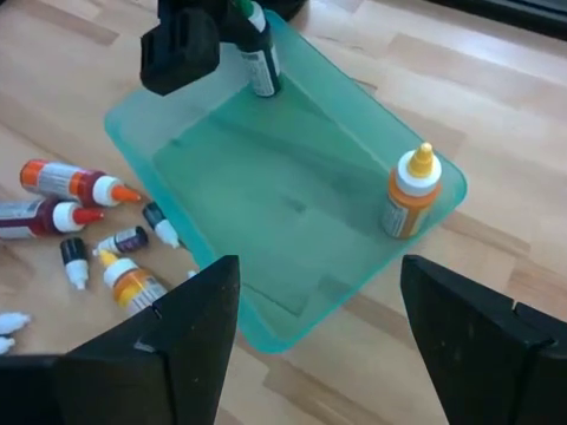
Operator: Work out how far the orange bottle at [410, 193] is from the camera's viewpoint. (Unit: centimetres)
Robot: 24.6cm from the camera.
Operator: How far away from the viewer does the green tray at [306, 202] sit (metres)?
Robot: Somewhere near 0.347m.
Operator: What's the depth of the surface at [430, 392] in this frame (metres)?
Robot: 0.276m or so.
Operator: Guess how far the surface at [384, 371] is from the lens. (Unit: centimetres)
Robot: That's 28.6cm.
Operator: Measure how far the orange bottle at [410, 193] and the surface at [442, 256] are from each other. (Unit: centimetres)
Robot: approx 9.4cm
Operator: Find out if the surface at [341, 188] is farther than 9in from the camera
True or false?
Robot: True
